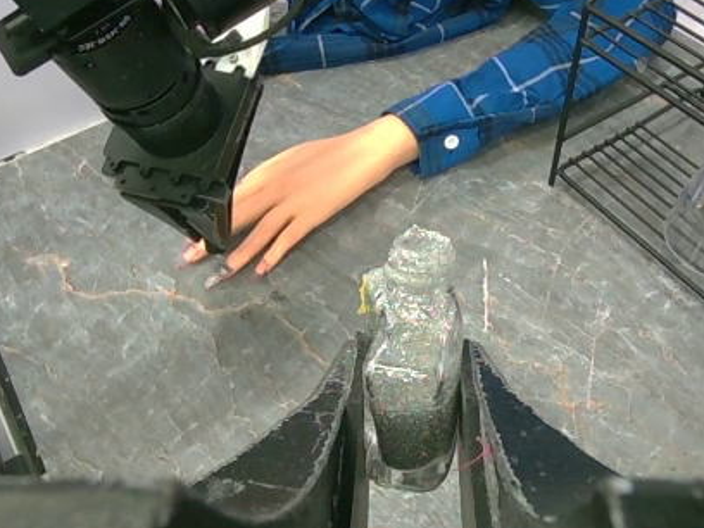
**Depth to the surface at (264, 116), please.
A) 45 inches
B) 26 inches
C) 15 inches**
B

**Depth to the surface at (701, 152), please.
A) 6 inches
B) 44 inches
C) 22 inches
D) 11 inches**
C

**Depth to the surface at (404, 266), please.
A) 3 inches
B) 1 inch
C) 5 inches
D) 9 inches**
C

**Depth to the surface at (570, 264), please.
A) 3 inches
B) 5 inches
C) 20 inches
D) 10 inches**
C

**Depth to the surface at (490, 454), please.
A) 2 inches
B) 3 inches**
B

